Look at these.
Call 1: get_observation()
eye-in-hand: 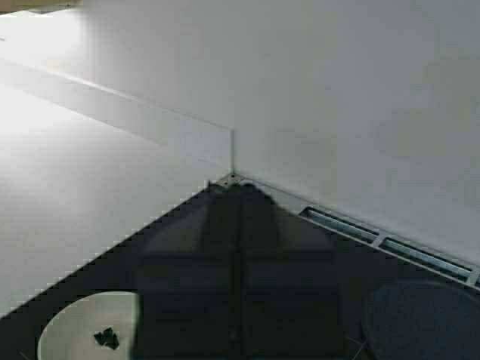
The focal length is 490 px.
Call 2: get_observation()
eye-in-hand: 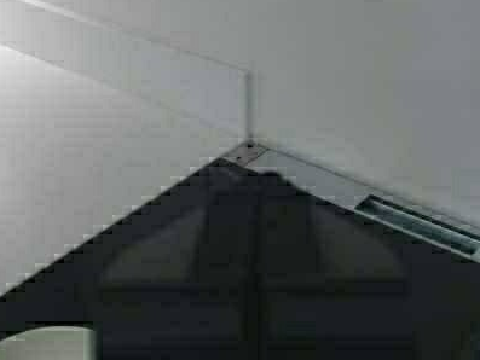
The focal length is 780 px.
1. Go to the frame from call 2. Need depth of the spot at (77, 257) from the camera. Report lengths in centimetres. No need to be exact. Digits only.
86
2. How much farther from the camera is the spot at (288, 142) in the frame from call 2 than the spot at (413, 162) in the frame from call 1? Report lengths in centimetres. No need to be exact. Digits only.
23
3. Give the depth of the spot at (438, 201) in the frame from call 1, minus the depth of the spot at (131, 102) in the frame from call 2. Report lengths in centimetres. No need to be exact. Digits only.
-39
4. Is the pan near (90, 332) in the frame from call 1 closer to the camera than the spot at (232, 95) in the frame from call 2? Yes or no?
yes
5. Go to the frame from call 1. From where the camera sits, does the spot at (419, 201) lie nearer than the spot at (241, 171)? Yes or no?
yes
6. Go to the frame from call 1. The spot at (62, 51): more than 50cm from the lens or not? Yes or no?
yes
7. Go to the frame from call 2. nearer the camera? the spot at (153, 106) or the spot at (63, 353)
spot at (63, 353)
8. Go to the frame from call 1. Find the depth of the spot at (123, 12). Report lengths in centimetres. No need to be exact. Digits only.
108
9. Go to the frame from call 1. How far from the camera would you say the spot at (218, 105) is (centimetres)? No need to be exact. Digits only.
101
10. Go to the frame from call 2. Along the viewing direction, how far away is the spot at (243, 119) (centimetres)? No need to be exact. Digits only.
105
